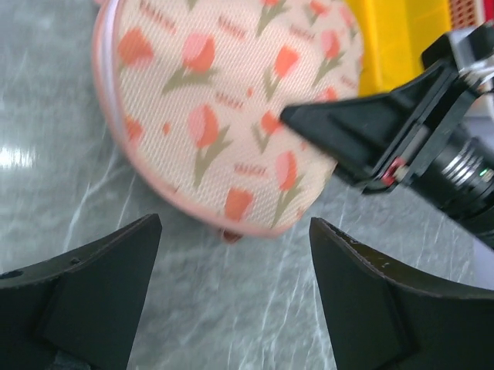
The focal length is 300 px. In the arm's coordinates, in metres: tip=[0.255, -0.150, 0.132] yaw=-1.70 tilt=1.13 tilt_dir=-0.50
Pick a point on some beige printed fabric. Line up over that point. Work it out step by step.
Beige printed fabric: pixel (211, 69)
Where the gripper would land: (208, 222)
Gap right in the picture ≈ 0.005 m
Gap up in the picture ≈ 0.095 m
Picture right, in the arm's axes = (cos(yaw), sin(yaw)) = (cos(-1.70), sin(-1.70)) = (-0.129, -0.992)
Picture up, in the arm's axes = (-sin(yaw), cos(yaw)) = (0.992, -0.129)
Move = gap right × picture right + gap up × picture up = 0.005 × (-0.129, -0.992) + 0.095 × (0.992, -0.129) = (0.094, -0.017) m
Target = tip + move = (0.255, -0.150) + (0.094, -0.017) = (0.349, -0.167) m
Distance to move = √(0.094² + (-0.017)²) = 0.096 m
Lined up before the move (within 0.02 m)? 0.096 ≥ 0.02, so no
